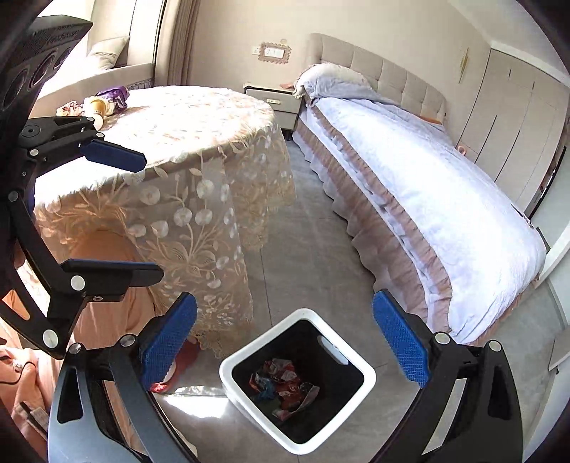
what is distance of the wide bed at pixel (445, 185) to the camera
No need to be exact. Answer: Roughly 52 cm.
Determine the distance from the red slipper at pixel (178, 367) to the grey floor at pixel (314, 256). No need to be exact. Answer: Roughly 65 cm.
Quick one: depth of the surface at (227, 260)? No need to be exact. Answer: Roughly 34 cm.
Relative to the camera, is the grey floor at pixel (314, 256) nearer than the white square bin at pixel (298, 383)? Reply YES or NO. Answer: NO.
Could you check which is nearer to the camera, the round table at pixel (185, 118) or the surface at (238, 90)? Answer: The round table at pixel (185, 118).
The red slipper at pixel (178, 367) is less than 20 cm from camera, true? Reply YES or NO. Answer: NO.
